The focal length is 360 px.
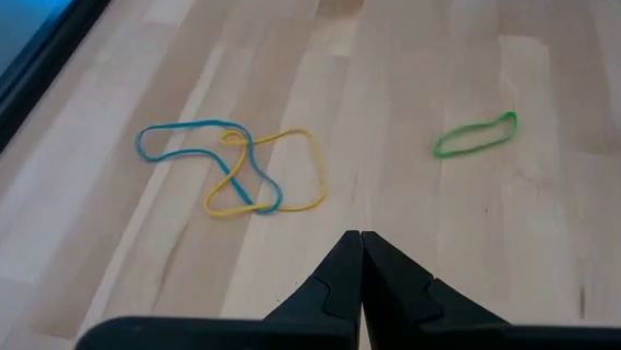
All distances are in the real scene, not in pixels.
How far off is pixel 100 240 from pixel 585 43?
1.551 ft

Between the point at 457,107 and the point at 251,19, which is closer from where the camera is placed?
the point at 457,107

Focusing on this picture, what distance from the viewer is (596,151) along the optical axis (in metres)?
0.285

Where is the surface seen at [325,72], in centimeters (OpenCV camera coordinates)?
(1.5, -9.9, 34.6)

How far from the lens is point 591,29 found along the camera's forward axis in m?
0.353

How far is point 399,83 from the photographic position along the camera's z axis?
33.4 cm

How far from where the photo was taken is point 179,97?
1.121 ft

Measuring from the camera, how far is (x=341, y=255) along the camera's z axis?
8.6cm

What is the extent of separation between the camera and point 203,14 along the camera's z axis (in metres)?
0.399

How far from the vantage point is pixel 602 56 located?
0.335 meters

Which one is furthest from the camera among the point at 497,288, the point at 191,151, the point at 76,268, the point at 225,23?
the point at 225,23

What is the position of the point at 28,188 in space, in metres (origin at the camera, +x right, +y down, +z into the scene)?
(-0.238, 0.012, 0.302)

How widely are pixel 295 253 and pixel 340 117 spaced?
0.424ft

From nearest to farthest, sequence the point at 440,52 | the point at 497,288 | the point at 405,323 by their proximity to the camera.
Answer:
the point at 405,323 < the point at 497,288 < the point at 440,52

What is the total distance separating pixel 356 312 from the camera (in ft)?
0.201

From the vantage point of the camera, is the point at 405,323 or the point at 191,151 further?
the point at 191,151

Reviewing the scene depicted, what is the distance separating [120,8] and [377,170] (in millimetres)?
351

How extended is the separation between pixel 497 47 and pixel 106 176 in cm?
38.1

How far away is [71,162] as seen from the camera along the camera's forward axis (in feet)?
1.025

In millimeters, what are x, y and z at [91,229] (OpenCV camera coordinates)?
(-172, 43, 280)

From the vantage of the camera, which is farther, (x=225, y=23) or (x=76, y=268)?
(x=225, y=23)

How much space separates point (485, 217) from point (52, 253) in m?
0.331

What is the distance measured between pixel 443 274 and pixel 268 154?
16.6cm
